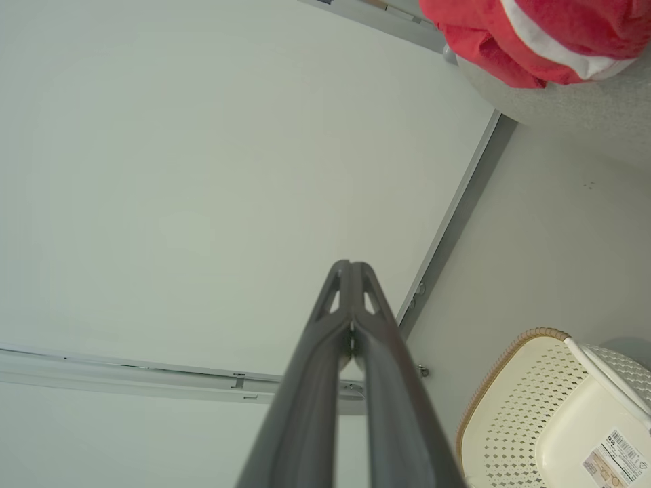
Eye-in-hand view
Quick sanity check: the spot at x=38, y=156 more than 440 millimetres out from the camera? (Y/N)

Y

How far off is the spot at x=220, y=253 from the spot at x=210, y=126 (millimeters)?

299 millimetres

What's the length of the vector from the spot at x=527, y=464 to the spot at x=57, y=371 (millimeters)?

1095 millimetres

